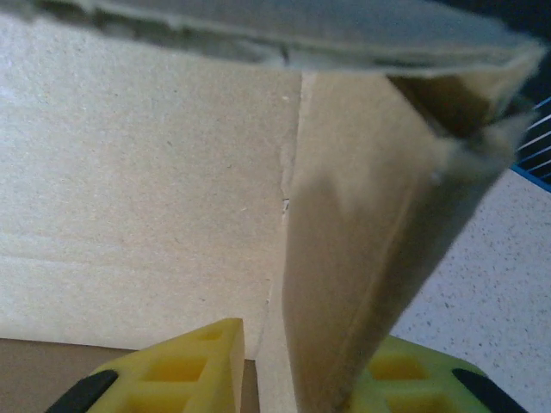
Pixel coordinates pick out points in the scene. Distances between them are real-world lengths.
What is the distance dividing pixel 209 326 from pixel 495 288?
32.4 cm

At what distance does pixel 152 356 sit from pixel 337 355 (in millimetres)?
38

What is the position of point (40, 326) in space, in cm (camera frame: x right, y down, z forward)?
(-12.5, 6.2, 17.7)

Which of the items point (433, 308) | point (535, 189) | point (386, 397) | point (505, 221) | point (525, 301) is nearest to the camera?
point (386, 397)

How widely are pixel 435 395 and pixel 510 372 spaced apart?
31.2 cm

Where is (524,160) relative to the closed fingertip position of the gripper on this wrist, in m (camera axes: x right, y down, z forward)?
(0.288, -0.092, 0.296)

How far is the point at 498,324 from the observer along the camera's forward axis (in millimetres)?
303

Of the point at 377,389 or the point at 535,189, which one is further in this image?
the point at 535,189

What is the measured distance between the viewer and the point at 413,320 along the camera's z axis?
0.910 ft

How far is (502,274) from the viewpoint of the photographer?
0.324 metres

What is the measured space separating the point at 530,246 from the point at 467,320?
126 millimetres

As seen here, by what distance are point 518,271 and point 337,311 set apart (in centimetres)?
34.9

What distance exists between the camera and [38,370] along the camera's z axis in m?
0.182

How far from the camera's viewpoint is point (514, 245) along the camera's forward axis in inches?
13.41

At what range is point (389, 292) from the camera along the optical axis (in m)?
0.054

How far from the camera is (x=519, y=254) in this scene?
339mm

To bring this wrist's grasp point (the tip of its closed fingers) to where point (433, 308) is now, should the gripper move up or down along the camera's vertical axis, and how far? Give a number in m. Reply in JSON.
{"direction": "down", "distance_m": 0.050}

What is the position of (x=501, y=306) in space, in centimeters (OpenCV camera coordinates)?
(20.9, 9.0, 31.1)

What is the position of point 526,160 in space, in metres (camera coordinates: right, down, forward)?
(0.291, -0.058, 0.388)

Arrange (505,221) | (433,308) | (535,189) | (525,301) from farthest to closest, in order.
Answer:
(535,189), (505,221), (525,301), (433,308)

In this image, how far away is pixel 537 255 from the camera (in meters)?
0.347

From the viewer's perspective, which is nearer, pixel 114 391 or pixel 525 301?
pixel 114 391

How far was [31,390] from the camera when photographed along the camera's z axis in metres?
0.179

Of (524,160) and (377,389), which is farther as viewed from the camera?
(524,160)

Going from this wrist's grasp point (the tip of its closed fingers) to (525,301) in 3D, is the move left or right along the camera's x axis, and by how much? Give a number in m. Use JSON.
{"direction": "right", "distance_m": 0.239}

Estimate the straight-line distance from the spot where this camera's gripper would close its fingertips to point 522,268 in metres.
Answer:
0.345

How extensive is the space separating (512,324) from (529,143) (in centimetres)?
20.0
